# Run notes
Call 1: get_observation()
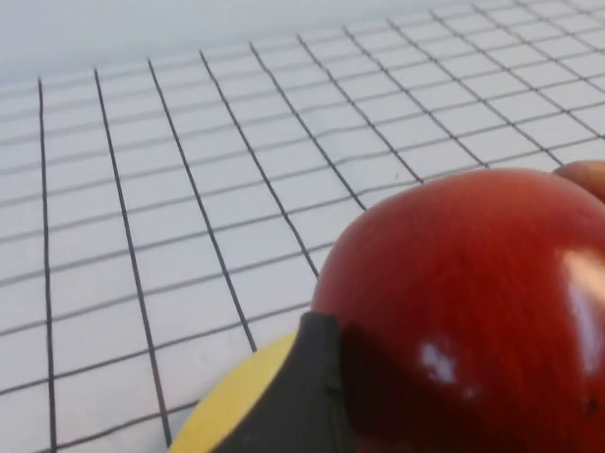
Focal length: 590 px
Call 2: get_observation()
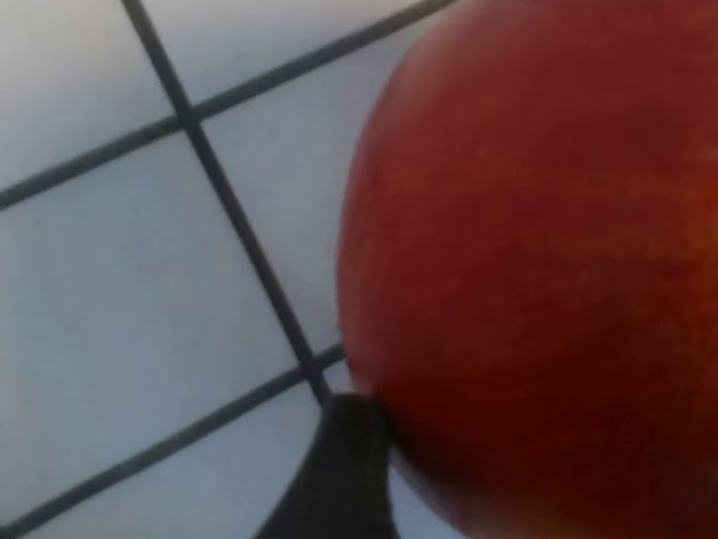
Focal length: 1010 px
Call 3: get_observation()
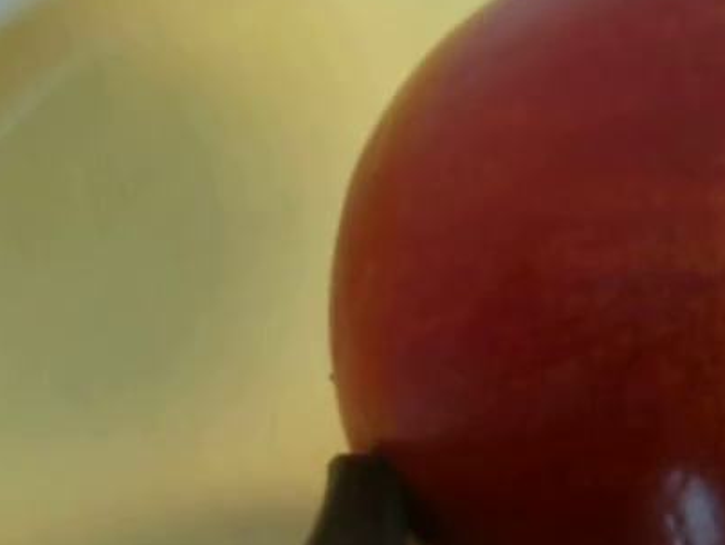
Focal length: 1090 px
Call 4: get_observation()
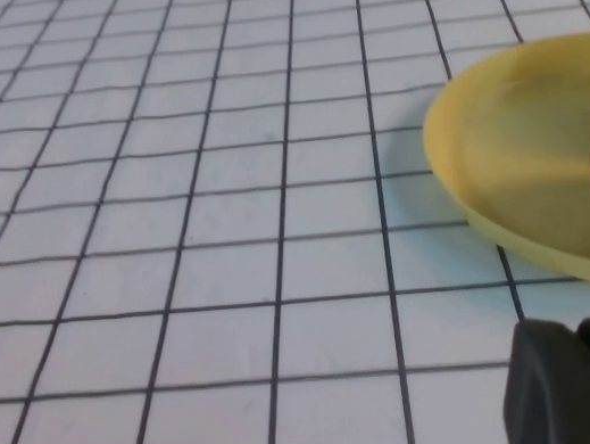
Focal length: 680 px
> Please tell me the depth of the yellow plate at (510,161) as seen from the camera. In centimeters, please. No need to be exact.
34 centimetres
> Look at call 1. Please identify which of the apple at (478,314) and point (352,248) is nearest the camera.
the apple at (478,314)
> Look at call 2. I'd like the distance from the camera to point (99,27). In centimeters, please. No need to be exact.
14 centimetres
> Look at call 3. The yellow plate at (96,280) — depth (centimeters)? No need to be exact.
20 centimetres
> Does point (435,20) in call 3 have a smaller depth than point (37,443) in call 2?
no
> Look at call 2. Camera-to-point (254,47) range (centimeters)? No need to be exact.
15 centimetres
